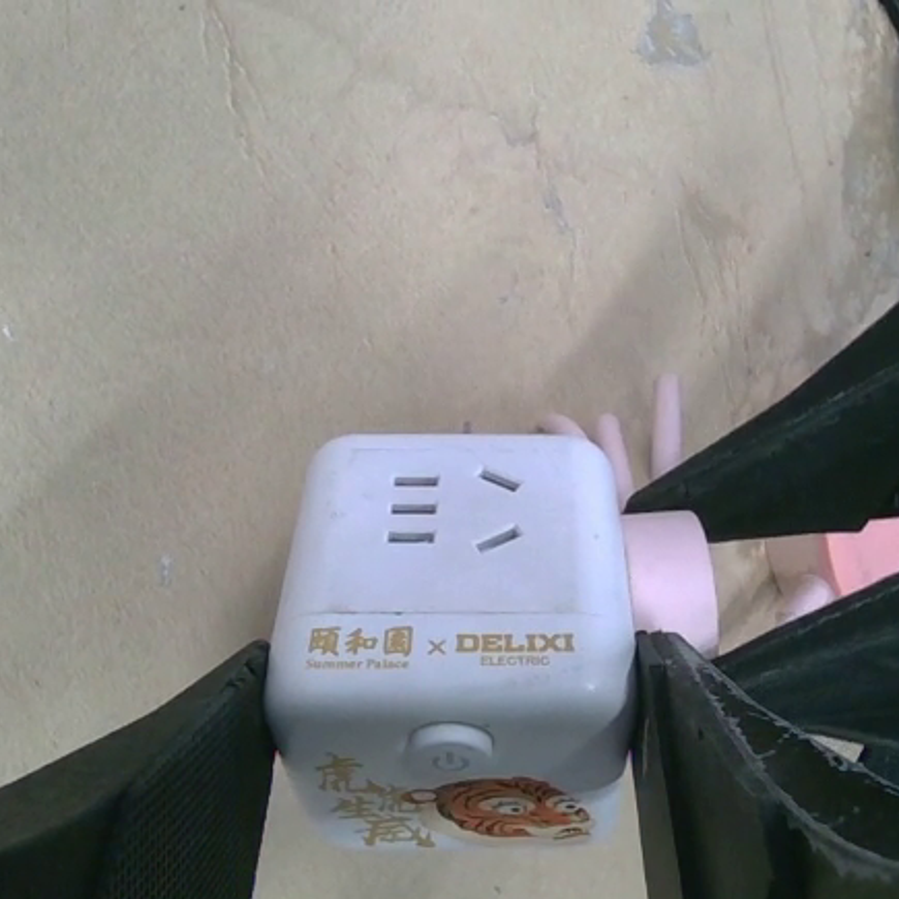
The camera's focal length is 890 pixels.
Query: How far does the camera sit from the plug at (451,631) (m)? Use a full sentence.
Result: Along the camera's viewing axis, the plug at (451,631) is 0.132 m out.
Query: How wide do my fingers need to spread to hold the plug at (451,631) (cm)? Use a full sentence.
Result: From the image, the width of the plug at (451,631) is estimated at 5.4 cm.
